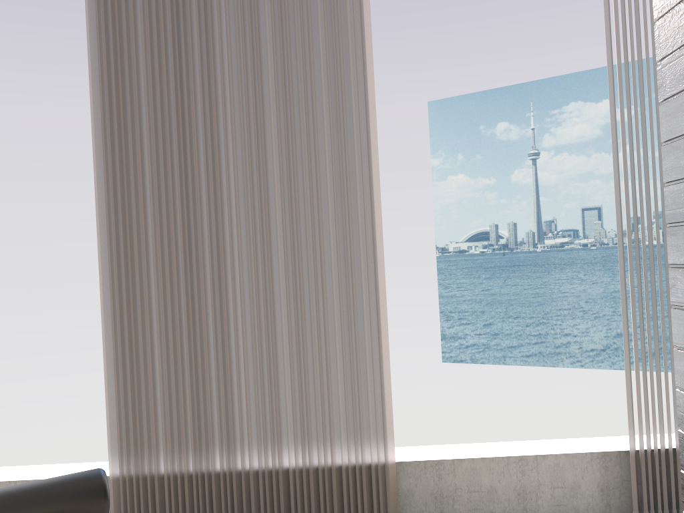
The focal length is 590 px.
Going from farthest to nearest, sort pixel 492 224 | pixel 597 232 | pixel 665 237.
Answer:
1. pixel 492 224
2. pixel 597 232
3. pixel 665 237

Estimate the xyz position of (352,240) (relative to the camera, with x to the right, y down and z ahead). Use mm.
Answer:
(40, -61, 2313)

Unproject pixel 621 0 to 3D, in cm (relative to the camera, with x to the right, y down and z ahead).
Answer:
(109, -100, 231)

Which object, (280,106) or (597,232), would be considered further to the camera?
(597,232)

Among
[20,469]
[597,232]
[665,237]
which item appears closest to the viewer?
[665,237]

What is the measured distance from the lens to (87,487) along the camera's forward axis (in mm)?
970

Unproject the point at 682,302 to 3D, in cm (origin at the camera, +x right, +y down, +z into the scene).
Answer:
(102, 14, 177)

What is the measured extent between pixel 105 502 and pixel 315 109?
5.54 ft

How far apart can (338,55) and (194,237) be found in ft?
3.01

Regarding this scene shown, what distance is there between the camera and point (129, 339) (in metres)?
2.33

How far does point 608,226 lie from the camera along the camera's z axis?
28.7 metres

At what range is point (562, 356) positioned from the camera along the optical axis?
2995 cm

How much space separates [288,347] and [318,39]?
1.23 meters

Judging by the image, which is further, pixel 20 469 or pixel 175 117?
pixel 20 469

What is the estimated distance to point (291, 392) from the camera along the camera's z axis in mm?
2317

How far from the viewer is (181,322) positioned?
2.33m

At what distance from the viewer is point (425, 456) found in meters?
2.43

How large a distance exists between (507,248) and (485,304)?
323 centimetres

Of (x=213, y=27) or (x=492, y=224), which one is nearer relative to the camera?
(x=213, y=27)

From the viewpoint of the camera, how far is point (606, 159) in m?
28.7

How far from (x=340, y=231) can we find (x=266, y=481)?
1020 mm

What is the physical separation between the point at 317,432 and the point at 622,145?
1.63m

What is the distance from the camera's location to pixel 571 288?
29.7 metres
